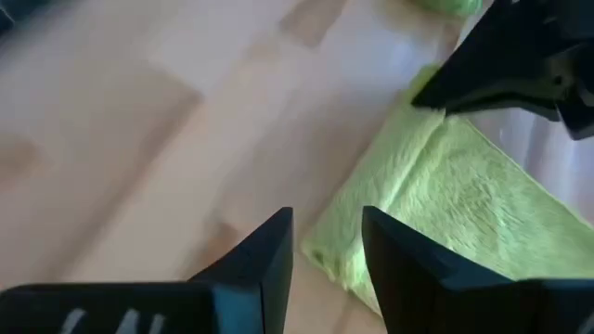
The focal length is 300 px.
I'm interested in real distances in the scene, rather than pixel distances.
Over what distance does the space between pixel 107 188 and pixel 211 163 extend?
52 millimetres

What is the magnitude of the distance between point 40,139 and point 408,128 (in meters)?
0.214

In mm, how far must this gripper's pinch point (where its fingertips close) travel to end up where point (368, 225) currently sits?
18

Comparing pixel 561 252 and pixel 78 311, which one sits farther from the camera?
pixel 561 252

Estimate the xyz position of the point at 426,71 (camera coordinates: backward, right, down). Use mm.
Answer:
(-221, 95, -71)

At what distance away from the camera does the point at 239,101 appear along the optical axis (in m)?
0.182

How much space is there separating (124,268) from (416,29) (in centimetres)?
25.6

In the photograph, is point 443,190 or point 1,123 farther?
point 443,190

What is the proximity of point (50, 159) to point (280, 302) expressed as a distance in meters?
0.141

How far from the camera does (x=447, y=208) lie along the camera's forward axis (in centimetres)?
20.6

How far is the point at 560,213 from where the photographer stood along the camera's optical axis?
0.730 feet

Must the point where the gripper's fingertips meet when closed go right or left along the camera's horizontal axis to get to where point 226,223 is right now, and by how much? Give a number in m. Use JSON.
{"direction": "left", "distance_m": 0.048}

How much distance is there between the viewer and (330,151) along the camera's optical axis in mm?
188

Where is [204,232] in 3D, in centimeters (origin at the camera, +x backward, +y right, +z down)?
(-15.6, -4.8, 3.3)

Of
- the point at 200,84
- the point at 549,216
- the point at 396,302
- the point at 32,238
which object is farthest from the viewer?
the point at 549,216

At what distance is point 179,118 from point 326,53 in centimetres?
10.8

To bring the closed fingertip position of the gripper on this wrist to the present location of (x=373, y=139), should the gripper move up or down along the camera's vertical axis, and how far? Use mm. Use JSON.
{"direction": "up", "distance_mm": 37}

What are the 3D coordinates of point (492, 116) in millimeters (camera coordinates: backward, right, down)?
(-233, 152, -41)

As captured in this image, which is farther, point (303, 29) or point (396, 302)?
point (303, 29)

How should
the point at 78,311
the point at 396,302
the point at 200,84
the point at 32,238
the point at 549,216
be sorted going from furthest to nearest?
the point at 549,216 > the point at 200,84 > the point at 32,238 > the point at 396,302 > the point at 78,311

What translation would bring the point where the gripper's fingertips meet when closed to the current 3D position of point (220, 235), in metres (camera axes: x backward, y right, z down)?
(-0.048, -0.051, 0.016)

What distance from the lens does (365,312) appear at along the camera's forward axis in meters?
0.165

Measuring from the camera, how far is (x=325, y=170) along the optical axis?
0.183 m

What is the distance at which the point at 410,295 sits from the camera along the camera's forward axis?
0.227 feet

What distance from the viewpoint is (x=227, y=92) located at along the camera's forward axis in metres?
0.181

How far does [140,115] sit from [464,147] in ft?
0.716

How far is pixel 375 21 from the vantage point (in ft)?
0.751
